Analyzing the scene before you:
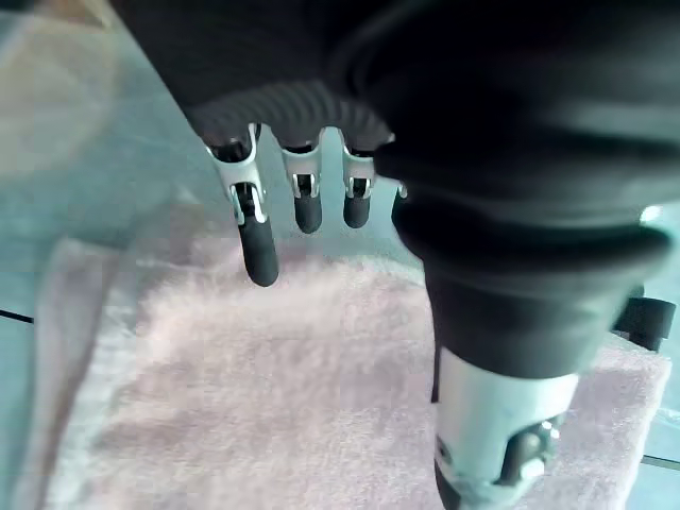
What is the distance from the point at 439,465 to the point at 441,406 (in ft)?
0.066

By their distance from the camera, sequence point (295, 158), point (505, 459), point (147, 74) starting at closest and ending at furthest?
point (505, 459), point (295, 158), point (147, 74)

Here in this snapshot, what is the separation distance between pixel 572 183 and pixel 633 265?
1.8 cm

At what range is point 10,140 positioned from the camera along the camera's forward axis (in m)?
0.205

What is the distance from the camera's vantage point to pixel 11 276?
20.8cm

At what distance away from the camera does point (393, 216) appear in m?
0.077

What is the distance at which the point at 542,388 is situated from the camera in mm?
62

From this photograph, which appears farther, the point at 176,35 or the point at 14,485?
the point at 14,485

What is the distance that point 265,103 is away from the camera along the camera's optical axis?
0.242ft

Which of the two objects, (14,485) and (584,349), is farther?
(14,485)

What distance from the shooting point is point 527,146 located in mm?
45

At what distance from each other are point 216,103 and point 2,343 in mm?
257

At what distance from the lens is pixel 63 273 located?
8.05 inches

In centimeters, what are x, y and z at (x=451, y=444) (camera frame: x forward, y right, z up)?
(8.0, 2.6, -4.5)

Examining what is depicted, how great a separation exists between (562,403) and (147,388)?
0.686ft

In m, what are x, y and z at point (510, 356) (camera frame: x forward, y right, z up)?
(0.061, 0.031, -0.017)

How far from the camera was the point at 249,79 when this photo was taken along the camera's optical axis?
0.066m

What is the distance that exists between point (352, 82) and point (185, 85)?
3.8 cm

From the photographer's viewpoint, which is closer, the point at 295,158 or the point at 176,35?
the point at 176,35

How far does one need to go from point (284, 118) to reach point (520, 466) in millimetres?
99

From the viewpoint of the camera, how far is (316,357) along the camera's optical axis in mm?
200

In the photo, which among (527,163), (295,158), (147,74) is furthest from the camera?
(147,74)

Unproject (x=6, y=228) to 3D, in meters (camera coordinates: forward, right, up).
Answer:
(0.207, -0.222, 0.023)
